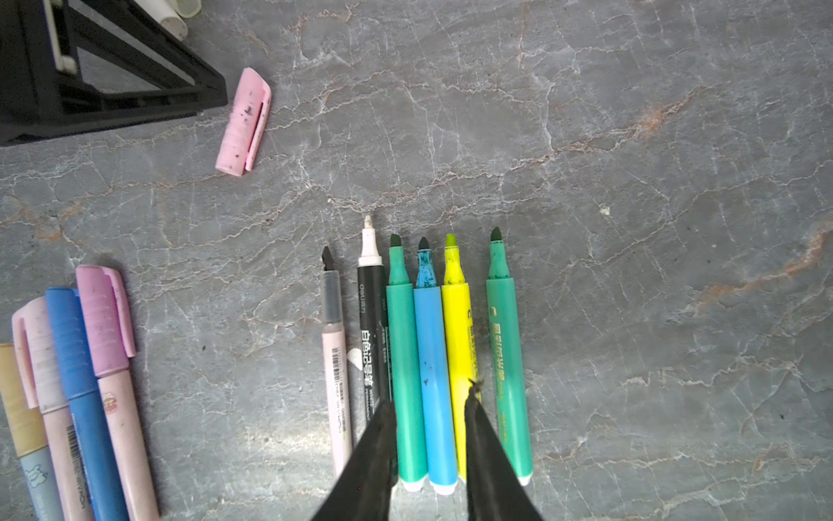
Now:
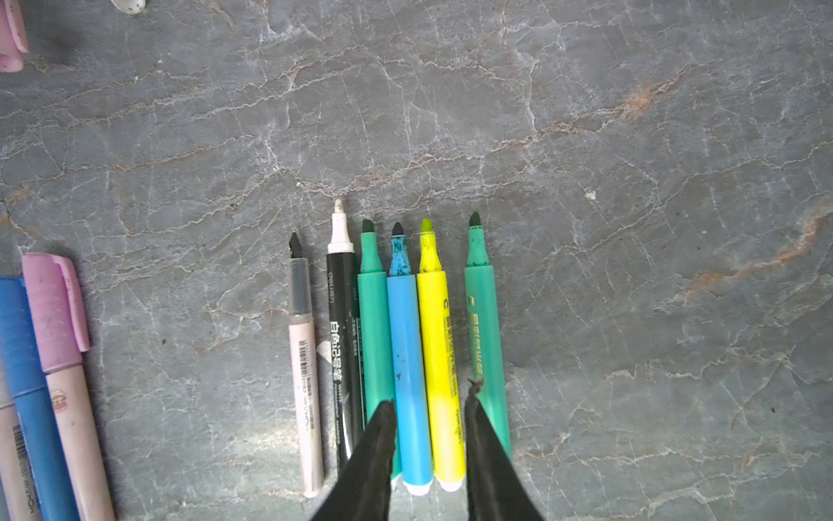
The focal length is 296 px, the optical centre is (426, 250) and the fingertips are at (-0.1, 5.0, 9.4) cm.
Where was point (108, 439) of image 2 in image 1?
[152, 439]
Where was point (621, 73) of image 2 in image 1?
[633, 95]
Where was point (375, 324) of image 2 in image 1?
[403, 332]
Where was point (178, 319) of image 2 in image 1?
[217, 327]
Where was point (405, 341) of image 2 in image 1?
[432, 349]
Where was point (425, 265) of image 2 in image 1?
[449, 277]
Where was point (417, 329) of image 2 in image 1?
[442, 338]
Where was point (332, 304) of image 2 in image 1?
[364, 314]
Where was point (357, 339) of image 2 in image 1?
[386, 347]
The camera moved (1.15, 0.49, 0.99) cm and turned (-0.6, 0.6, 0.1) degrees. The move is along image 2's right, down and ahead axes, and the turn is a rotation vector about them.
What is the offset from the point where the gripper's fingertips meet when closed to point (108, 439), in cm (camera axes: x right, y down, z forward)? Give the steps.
In image 1: (152, 439)
Lens distortion: small
Corrected for the turn = (152, 439) rotated by (0.6, -0.6, -0.1) degrees = (148, 437)
Shift in x = 148 - 108 = 40 px
Pixels from centre = 148 - 426 = -278 px
Depth = (focal length * move right - pixels from centre * move ahead) / shift = (296 * 1.15 - (-278) * 0.99) / 40 = (340.4 - (-275.22)) / 40 = 615.62 / 40 = 15.4 cm
Right of the camera ≈ -16.6 cm
Down from the camera ≈ 9.2 cm
Offset = (right, down, depth) - fingertips = (-16.6, 9.2, 15.4) - (-0.1, 5.0, 9.4) = (-16.5, 4.2, 6.0) cm
Between the fingers? no
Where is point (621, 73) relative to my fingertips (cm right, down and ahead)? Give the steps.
In image 1: (633, 95)
Lens distortion: small
Corrected for the turn = (633, 95) rotated by (0.6, -0.6, -0.1) degrees = (629, 92)
Shift in y = 92 - 73 = 19 px
Pixels from centre = 92 - 250 = -158 px
Depth = (focal length * move down - pixels from centre * move ahead) / shift = (296 * 0.49 - (-158) * 0.99) / 19 = (145.04 - (-156.42)) / 19 = 301.46 / 19 = 15.9 cm
Right of the camera ≈ 10.5 cm
Down from the camera ≈ -9.0 cm
Offset = (right, down, depth) - fingertips = (10.5, -9.0, 15.9) - (-0.1, 5.0, 9.4) = (10.6, -14.0, 6.5) cm
Between the fingers? no
